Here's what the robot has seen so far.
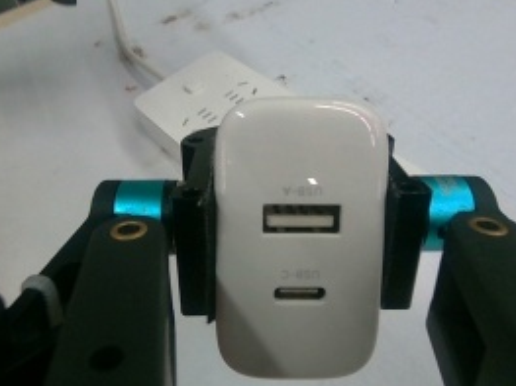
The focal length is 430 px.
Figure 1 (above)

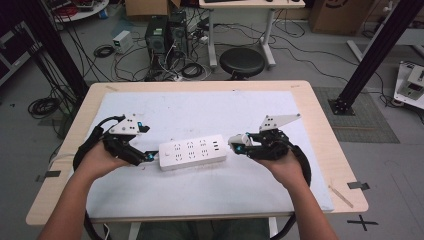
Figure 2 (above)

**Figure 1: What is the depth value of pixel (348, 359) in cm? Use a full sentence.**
The distance between the lens and pixel (348, 359) is 9.5 centimetres.

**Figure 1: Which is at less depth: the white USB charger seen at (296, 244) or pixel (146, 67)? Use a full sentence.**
Of the white USB charger seen at (296, 244) and pixel (146, 67), the shallower in depth is the white USB charger seen at (296, 244).

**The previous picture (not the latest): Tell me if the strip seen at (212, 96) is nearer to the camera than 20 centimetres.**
no

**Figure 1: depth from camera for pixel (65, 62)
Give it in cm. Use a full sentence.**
The distance from the camera to pixel (65, 62) is 42.7 centimetres.

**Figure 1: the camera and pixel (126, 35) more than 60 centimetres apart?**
no

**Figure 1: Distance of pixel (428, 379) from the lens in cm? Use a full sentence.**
The range from the camera to pixel (428, 379) is 20.7 centimetres.

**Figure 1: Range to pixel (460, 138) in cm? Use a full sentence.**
Looking through the camera, pixel (460, 138) is about 29.7 centimetres away.

